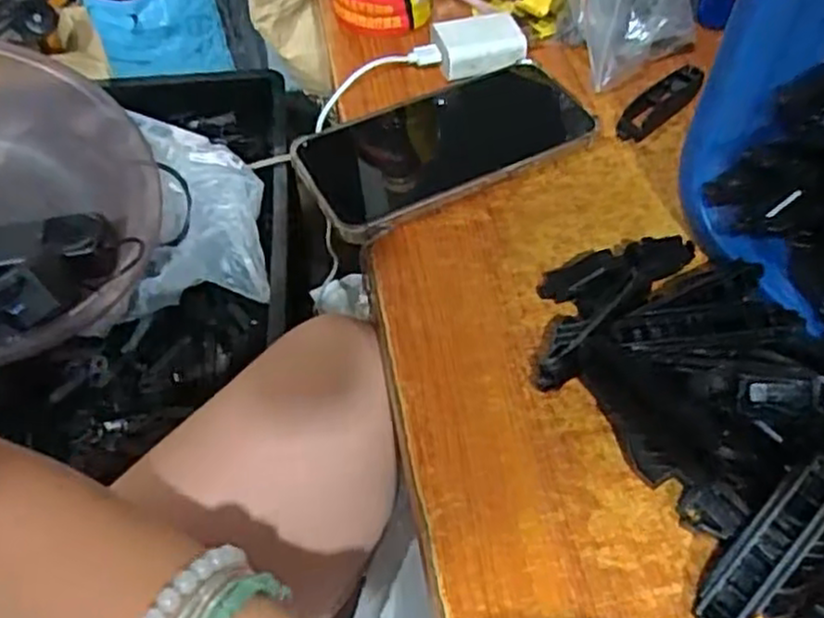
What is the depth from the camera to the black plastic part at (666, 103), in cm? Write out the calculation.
Edges: (616, 136), (702, 70)
Physical size across the view ≈ 6.7 cm
Size in pixels = sqrt((702 - 616)^2 + (136 - 70)^2) = 108 px
Focal length ≈ 740 px
Depth = focal length * physical size / size in pixels = 740 * 6.7 / 108 = 45.9 cm
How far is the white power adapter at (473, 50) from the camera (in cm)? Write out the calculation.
Edges: (440, 53), (526, 36)
Physical size across the view ≈ 5.6 cm
Size in pixels = sqrt((526 - 440)^2 + (53 - 36)^2) = 88 px
Depth = focal length * physical size / size in pixels = 740 * 5.6 / 88 = 47.1 cm
